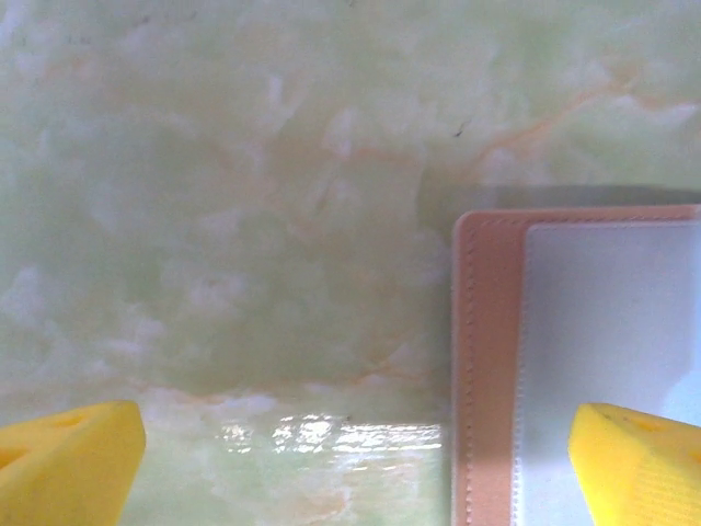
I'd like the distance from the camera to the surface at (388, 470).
0.118 metres
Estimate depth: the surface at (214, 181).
0.109 metres
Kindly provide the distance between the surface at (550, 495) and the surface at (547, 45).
0.120 metres
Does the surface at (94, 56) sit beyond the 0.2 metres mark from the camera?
no
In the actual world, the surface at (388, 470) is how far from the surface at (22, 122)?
0.132 metres
